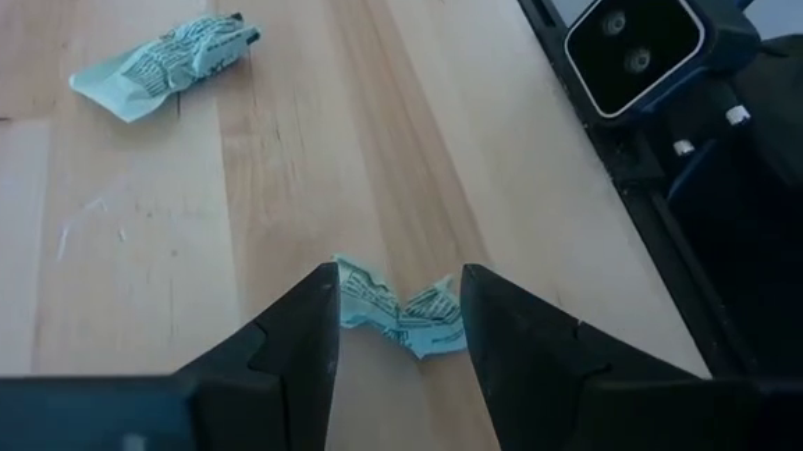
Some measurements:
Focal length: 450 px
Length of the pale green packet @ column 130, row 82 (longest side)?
5.3 centimeters.

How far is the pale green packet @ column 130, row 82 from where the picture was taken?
13.1 centimeters.

